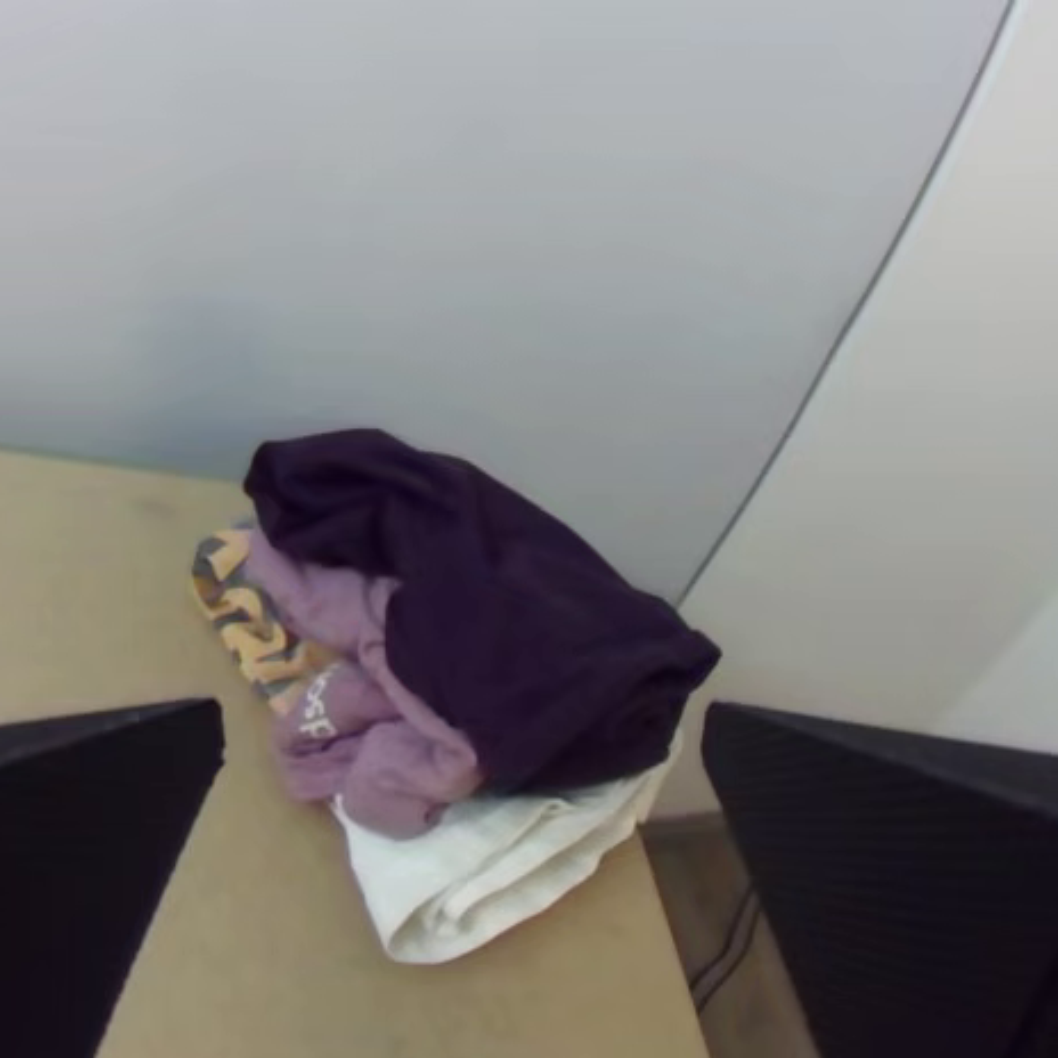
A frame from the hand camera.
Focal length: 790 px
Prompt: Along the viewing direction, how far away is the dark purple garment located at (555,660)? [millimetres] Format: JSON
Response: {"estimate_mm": 345}

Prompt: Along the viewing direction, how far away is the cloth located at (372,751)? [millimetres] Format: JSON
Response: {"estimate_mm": 367}

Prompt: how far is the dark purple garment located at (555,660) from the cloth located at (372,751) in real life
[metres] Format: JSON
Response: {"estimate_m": 0.101}

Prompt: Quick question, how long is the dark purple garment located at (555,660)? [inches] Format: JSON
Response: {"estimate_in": 10.5}

